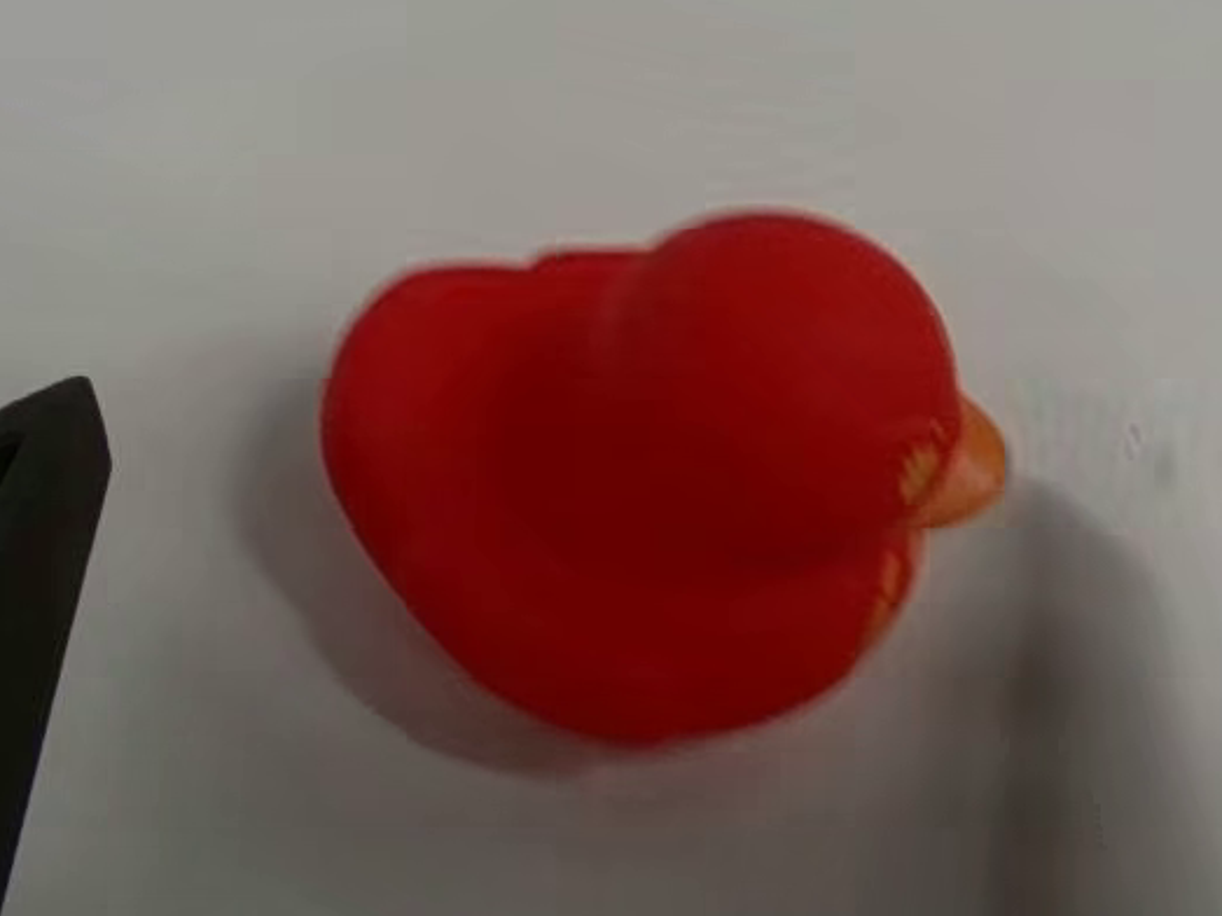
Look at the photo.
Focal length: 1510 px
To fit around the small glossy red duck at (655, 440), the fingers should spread 5.1 cm.
